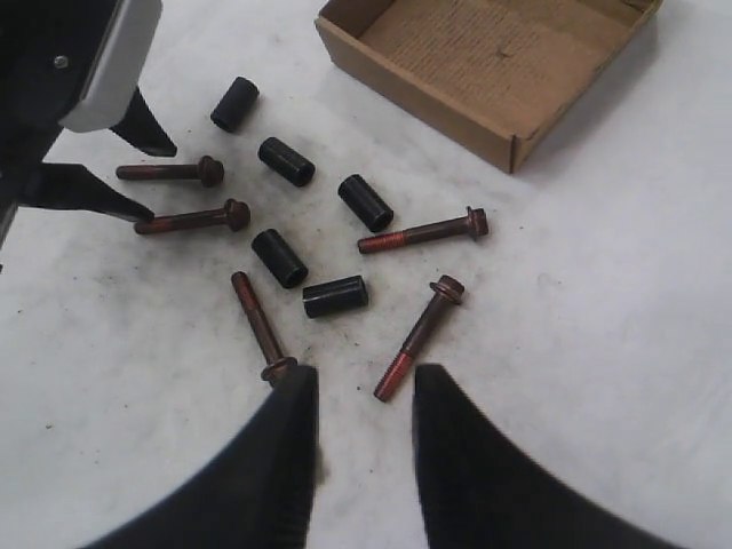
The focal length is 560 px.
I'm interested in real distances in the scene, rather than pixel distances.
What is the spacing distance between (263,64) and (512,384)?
27.2cm

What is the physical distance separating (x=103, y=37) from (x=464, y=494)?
200 mm

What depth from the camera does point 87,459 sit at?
314mm

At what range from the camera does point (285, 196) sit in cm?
35.5

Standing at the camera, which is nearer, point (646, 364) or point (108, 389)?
point (646, 364)

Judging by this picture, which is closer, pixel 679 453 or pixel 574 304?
pixel 679 453

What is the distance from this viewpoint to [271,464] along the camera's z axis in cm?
7.8

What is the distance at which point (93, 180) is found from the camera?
28.9cm

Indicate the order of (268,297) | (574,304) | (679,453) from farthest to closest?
1. (268,297)
2. (574,304)
3. (679,453)

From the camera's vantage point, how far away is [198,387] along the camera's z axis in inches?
12.52

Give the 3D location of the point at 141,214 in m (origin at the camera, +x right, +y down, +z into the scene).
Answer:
(-0.136, -0.021, 0.340)

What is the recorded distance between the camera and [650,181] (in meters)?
0.319

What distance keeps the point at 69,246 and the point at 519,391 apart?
0.295 m

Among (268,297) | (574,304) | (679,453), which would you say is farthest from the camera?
(268,297)

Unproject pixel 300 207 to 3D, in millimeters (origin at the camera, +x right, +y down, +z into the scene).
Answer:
(-42, -26, 350)

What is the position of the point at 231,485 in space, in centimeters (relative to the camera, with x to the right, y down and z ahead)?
(-1.8, 3.1, 7.3)

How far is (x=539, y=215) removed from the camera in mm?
322

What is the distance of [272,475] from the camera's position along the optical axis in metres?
0.075

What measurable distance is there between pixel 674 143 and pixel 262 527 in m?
0.335

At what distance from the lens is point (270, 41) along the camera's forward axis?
0.404 meters

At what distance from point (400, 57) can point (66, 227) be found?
25.0 centimetres

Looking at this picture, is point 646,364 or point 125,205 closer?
point 646,364

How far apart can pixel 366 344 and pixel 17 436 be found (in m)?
0.210
